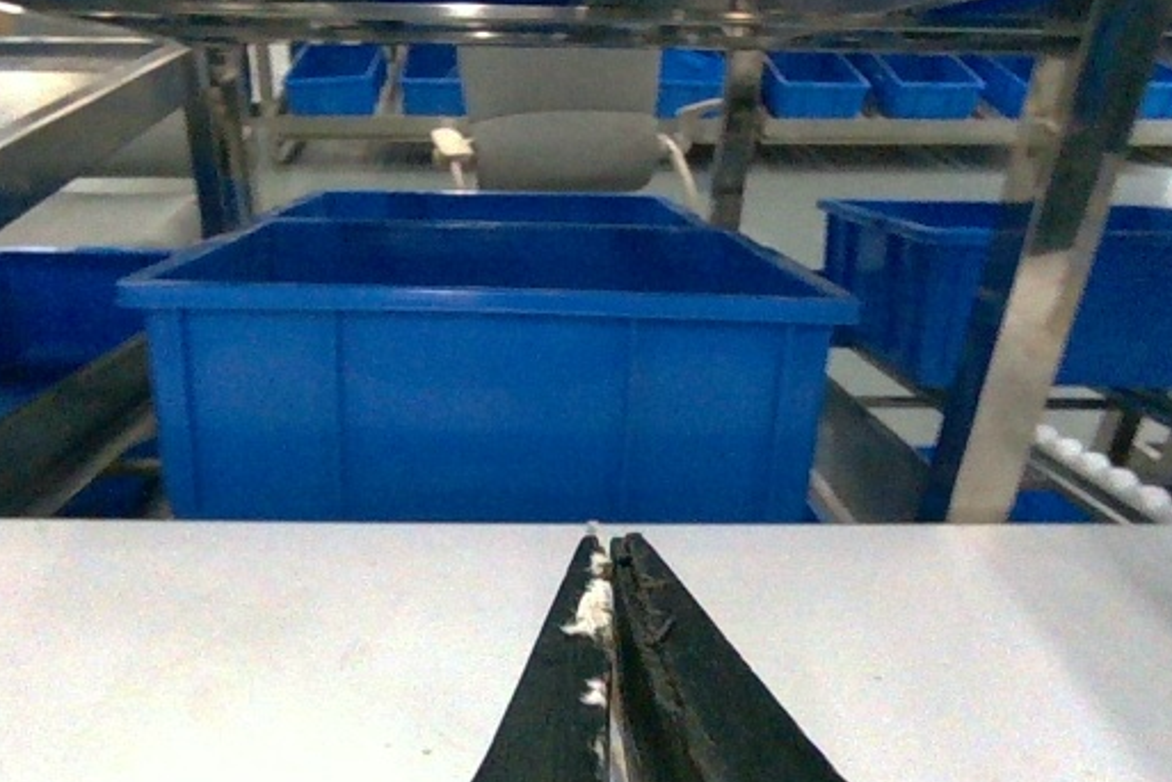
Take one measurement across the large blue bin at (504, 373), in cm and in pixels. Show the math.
Actual span: about 42.9 cm
Edge pixels: (155, 367), (824, 379)
Span in pixels = sqrt((824 - 155)^2 + (379 - 367)^2) = 669 px
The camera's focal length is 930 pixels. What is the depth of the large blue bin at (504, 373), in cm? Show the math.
Distance from the camera = focal length * actual span / span in pixels = 930 * 42.9 / 669 = 59.6 cm
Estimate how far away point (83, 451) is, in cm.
77.6
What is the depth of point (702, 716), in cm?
7.2
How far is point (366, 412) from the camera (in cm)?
59.4
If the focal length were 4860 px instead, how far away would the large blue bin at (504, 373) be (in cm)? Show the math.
Distance from the camera = focal length * actual span / span in pixels = 4860 * 42.9 / 669 = 311.7 cm
